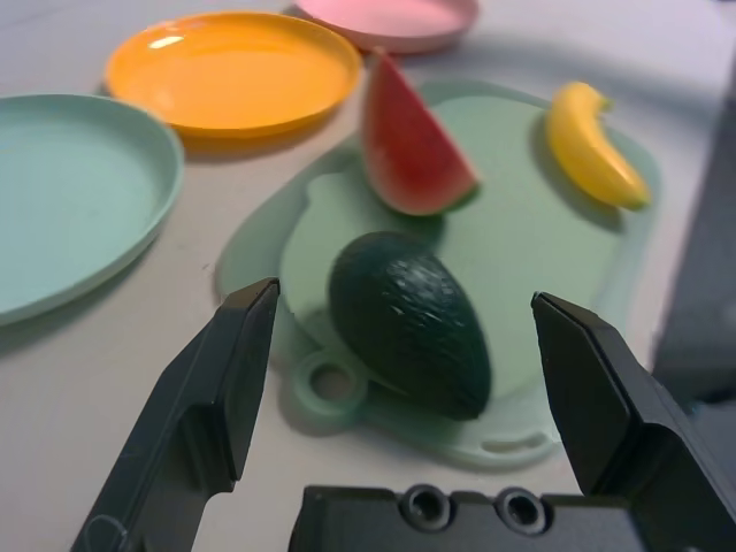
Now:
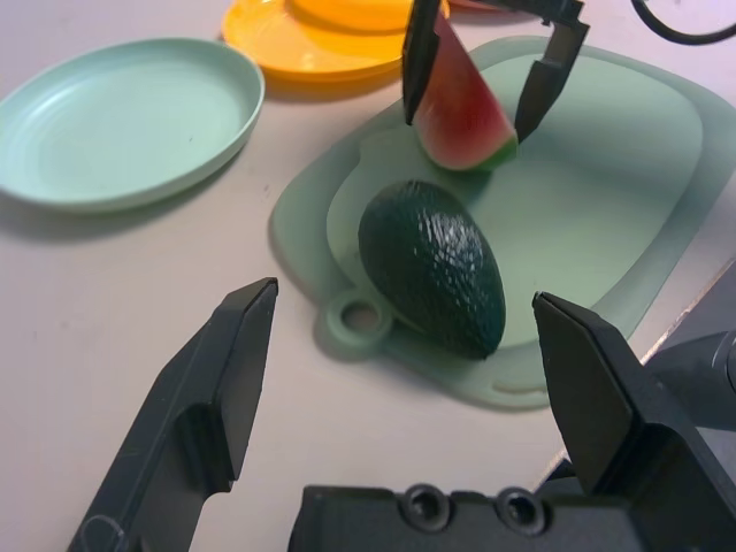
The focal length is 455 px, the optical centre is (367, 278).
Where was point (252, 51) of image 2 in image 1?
[153, 106]
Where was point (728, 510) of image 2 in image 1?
on the gripper
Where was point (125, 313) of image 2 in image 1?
[48, 427]
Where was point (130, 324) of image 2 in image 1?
[58, 441]
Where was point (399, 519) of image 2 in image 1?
on the gripper
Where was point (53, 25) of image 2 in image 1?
out of view
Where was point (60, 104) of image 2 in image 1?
out of view
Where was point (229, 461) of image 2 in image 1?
on the gripper
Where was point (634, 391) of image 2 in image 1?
on the gripper
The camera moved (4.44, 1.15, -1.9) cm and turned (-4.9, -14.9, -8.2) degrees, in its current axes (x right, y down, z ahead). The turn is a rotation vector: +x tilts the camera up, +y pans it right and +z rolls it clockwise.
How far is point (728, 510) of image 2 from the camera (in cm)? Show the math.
Match in image 1: it moves with the camera, so can't triangulate
Estimated depth ≈ 6.3 cm
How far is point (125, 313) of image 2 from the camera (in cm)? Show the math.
Match in image 1: (48, 427)
Lens distortion: small
Without the rotation = (48, 427) rotated by (4.9, 14.9, 8.2) degrees = (192, 337)
Shift in x = 192 − 125 = 67 px
Pixels from centre = 192 − 367 = -175 px
Depth = (focal length × move right − pixels from centre × move ahead) ÷ shift = (455 × 4.44 − (-175) × (-1.9)) ÷ 67 = (2020.2 − 332.5) ÷ 67 = 1687.7 ÷ 67 = 25.2 cm
